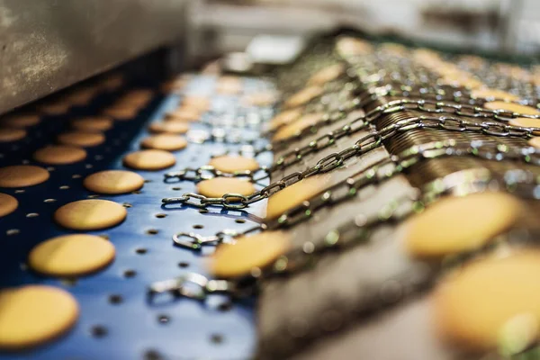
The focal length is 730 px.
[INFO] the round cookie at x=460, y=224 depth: 37 cm.
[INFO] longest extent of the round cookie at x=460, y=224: 6 cm.
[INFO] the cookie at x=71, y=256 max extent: 5 cm.
